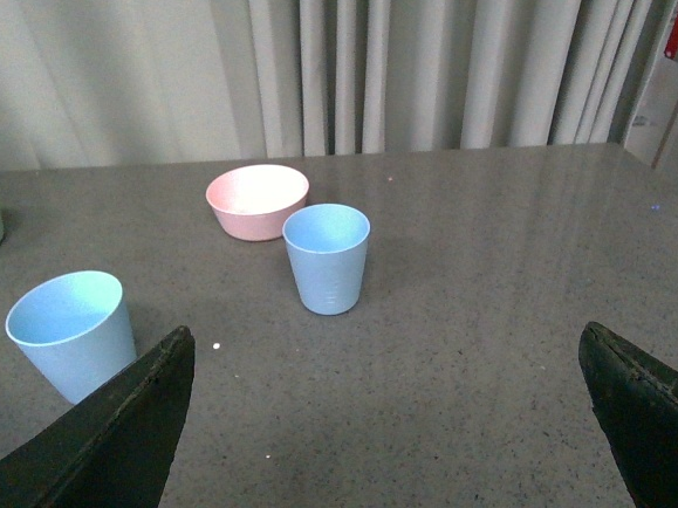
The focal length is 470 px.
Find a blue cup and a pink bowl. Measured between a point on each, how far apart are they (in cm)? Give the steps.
Blue cup: pixel (324, 233), depth: about 44.9 cm
Pink bowl: pixel (251, 198), depth: about 59.4 cm
Gap in the image plane: about 11.0 cm
Depth gap = 59.4 - 44.9 = 14.5 cm
Distance = sqrt(gap in the image plane^2 + depth gap^2) = sqrt(11.0^2 + 14.5^2) = 18.2 cm
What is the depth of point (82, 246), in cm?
53.1
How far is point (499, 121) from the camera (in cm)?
73.4
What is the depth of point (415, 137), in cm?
74.3
